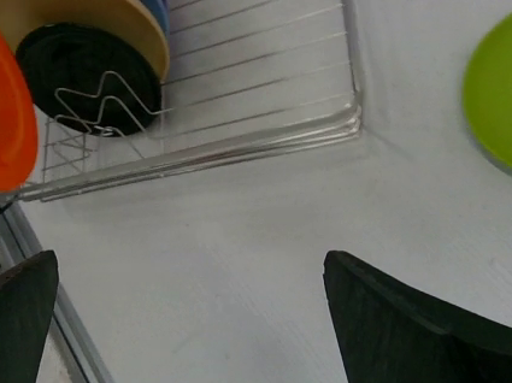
In reality, the black plate located at [64, 56] is 14.5 cm wide.
A string stretched from the rack located at [259, 86] to the black plate located at [64, 56] would measure 19.1 cm.
Looking through the camera, the rack located at [259, 86] is about 47.1 cm away.
